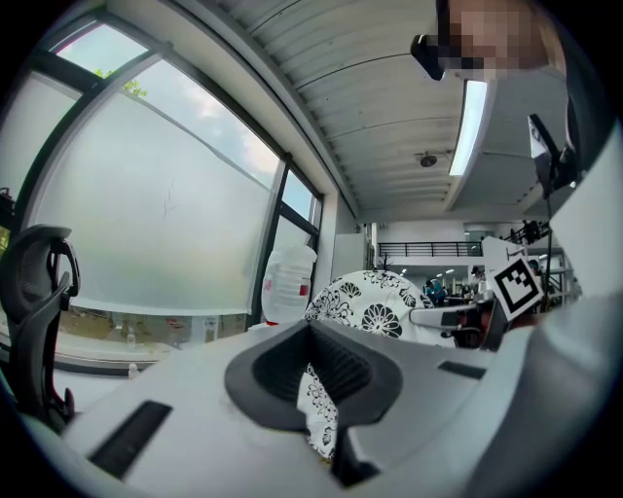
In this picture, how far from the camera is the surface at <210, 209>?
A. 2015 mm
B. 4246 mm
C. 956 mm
C
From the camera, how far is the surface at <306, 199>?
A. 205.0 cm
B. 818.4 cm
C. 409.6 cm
A
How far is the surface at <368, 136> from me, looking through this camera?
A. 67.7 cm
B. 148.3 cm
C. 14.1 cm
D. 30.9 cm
B
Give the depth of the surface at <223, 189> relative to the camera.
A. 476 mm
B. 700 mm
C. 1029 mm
C
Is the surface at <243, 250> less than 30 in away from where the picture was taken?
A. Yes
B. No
B
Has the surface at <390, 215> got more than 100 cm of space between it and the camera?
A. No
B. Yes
B
